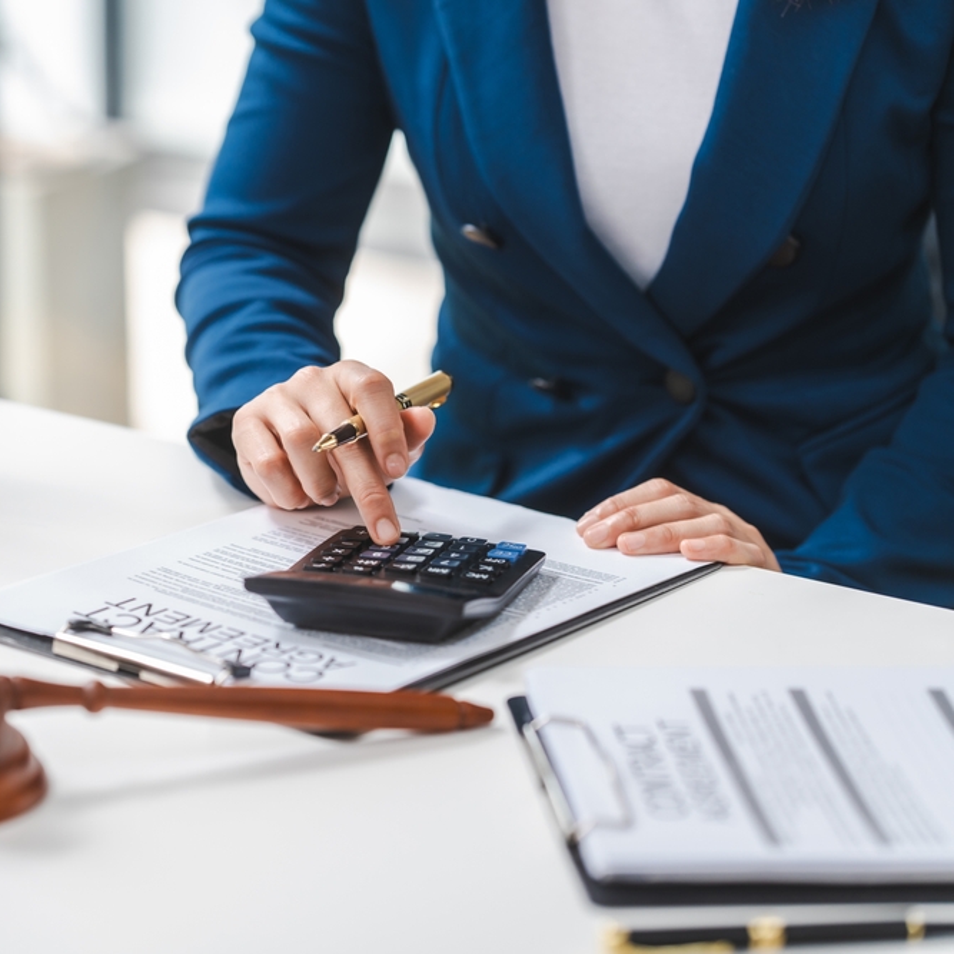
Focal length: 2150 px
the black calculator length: 0.137 m
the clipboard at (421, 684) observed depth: 0.983 m
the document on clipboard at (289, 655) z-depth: 1.003 m
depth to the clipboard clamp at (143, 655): 0.995 m
